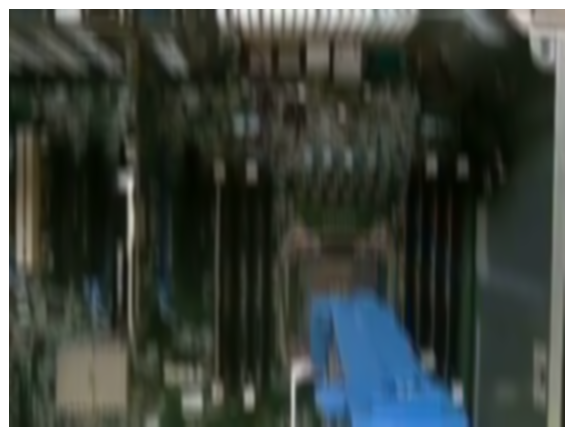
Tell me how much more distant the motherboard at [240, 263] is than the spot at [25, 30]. ~97 mm
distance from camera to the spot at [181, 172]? ~452 mm
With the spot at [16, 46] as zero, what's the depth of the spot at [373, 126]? ~70 mm
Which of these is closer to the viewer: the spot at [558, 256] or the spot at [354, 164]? The spot at [558, 256]
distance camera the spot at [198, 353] ~452 mm
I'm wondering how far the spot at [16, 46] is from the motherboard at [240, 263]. ~182 mm
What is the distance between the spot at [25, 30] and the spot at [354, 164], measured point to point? ~211 mm
